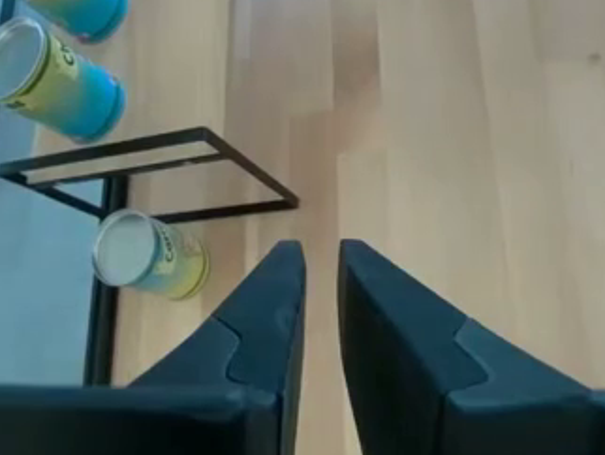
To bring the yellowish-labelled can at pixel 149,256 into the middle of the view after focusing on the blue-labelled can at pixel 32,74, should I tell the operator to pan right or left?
right

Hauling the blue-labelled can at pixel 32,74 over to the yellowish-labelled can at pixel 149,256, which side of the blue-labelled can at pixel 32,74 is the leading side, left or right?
right

